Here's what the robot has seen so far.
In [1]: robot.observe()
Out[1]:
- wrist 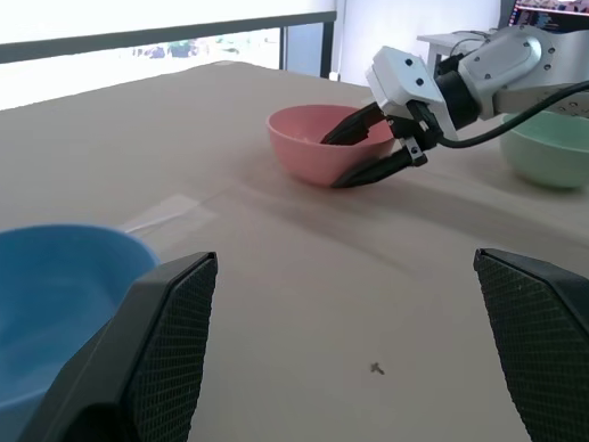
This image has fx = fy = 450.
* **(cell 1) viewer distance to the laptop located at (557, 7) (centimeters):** 118.1
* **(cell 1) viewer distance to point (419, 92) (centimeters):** 35.4
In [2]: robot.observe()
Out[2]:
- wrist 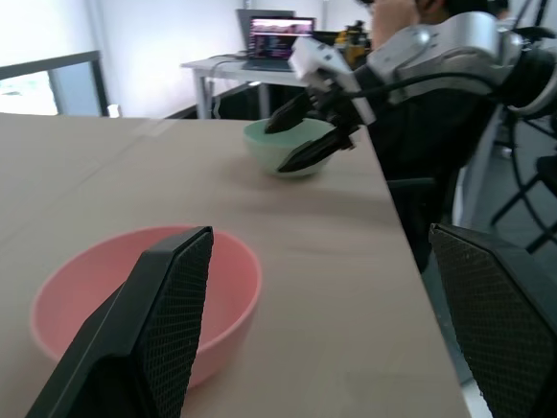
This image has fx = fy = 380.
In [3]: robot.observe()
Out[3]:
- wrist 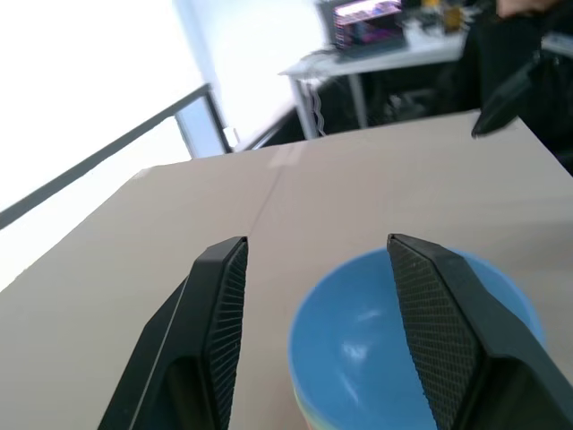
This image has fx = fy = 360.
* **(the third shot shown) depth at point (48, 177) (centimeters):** 86.2
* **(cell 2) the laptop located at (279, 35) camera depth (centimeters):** 131.3
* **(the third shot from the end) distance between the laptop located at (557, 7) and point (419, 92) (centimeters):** 113.2
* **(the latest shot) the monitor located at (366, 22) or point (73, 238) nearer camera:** point (73, 238)
